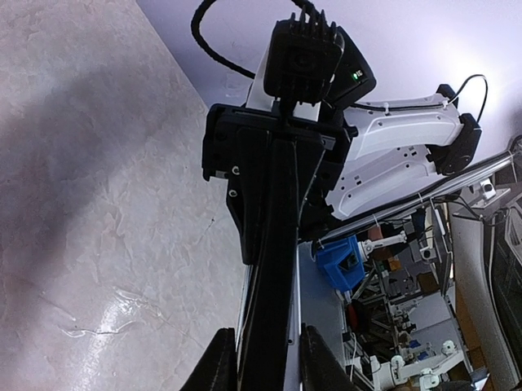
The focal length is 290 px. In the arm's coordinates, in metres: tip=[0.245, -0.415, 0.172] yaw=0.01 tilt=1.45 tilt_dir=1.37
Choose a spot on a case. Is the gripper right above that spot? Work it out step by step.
Case: at (273, 245)
Where the gripper would land: (66, 361)
Error right in the picture ≈ -0.017 m, ignoring height (the point only appears right of the landing spot because of the viewpoint)
Error up in the picture ≈ 0.026 m
Picture right, in the arm's axes = (cos(yaw), sin(yaw)) = (cos(0.01), sin(0.01)) = (1.000, 0.010)
Picture up, in the arm's axes = (-sin(yaw), cos(yaw)) = (-0.010, 1.000)
Move = error right · picture right + error up · picture up = -0.017 · (1.000, 0.010) + 0.026 · (-0.010, 1.000) = (-0.017, 0.026) m
Target = tip + move = (0.245, -0.415) + (-0.017, 0.026) = (0.228, -0.389) m
Distance to move = √((-0.017)² + 0.026²) = 0.031 m
Lined up (within 0.02 m)? 0.031 ≥ 0.02, so no
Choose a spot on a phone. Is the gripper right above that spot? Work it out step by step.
Phone: at (250, 327)
Where the gripper would land: (66, 361)
Error right in the picture ≈ -0.020 m, ignoring height (the point only appears right of the landing spot because of the viewpoint)
Error up in the picture ≈ -0.005 m, ignoring height (the point only appears above the landing spot because of the viewpoint)
Picture right, in the arm's axes = (cos(yaw), sin(yaw)) = (cos(0.01), sin(0.01)) = (1.000, 0.010)
Picture up, in the arm's axes = (-sin(yaw), cos(yaw)) = (-0.010, 1.000)
Move = error right · picture right + error up · picture up = -0.020 · (1.000, 0.010) + (-0.005) · (-0.010, 1.000) = (-0.020, -0.005) m
Target = tip + move = (0.245, -0.415) + (-0.020, -0.005) = (0.225, -0.420) m
Distance to move = √((-0.020)² + (-0.005)²) = 0.021 m
Lined up (within 0.02 m)? 0.021 ≥ 0.02, so no
